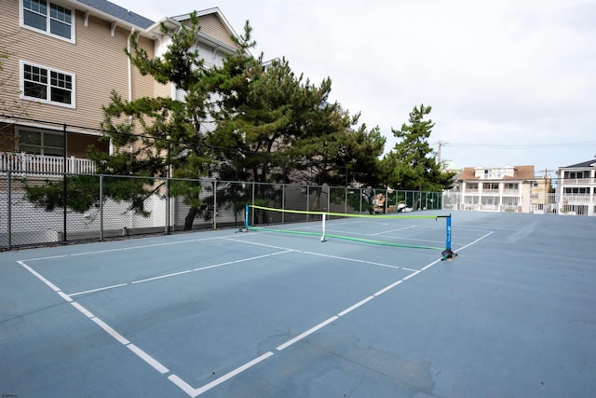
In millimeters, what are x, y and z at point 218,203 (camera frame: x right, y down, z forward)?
(-3505, 205, 13609)

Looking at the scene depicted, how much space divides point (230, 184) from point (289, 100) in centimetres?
579

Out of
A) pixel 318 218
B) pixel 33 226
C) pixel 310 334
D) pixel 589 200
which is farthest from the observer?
pixel 589 200

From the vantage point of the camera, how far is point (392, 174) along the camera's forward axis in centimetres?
2711

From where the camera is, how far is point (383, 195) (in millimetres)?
25656

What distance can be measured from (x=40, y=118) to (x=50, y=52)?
10.1 ft

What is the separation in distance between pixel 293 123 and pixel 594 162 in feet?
153

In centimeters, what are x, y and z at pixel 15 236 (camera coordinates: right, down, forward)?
(-1032, 136, 1129)

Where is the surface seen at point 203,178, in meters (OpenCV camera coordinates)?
(-4.14, -0.90, 13.53)

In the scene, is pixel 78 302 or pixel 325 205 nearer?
pixel 78 302

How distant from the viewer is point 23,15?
516 inches

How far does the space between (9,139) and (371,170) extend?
18.9 meters

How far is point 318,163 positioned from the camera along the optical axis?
19516mm

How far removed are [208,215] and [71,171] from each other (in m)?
6.86

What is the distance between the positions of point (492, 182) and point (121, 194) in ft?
181

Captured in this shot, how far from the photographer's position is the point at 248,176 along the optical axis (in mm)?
16484

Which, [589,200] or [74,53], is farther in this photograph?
[589,200]

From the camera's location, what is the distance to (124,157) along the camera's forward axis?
39.9 ft

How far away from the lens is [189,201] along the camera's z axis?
1249 centimetres

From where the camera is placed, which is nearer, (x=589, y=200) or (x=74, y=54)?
(x=74, y=54)

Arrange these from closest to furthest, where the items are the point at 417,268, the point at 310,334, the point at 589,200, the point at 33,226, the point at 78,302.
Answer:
the point at 310,334
the point at 78,302
the point at 417,268
the point at 33,226
the point at 589,200

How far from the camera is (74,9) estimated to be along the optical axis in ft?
47.7

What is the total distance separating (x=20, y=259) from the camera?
712 cm
